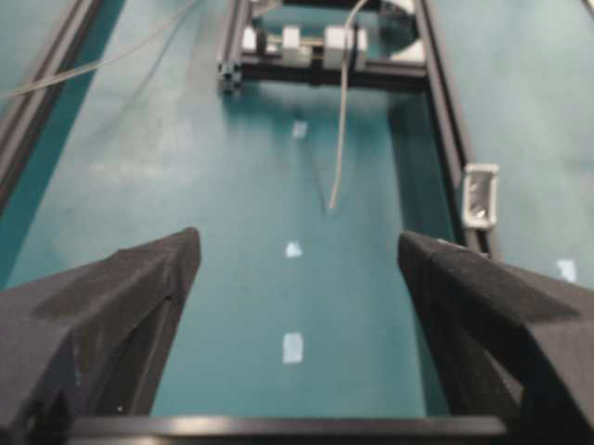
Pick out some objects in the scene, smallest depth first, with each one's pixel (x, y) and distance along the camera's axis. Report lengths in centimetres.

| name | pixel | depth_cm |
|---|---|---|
| white tape piece | [292, 342] | 33.5 |
| silver metal bracket | [480, 181] | 35.6 |
| white tape piece | [293, 249] | 38.1 |
| white tape piece | [568, 270] | 38.5 |
| black aluminum frame | [456, 152] | 40.7 |
| black aluminum frame | [24, 119] | 42.8 |
| white tape piece | [300, 127] | 46.6 |
| white cable | [345, 63] | 46.8 |
| silver metal bracket | [415, 55] | 49.2 |

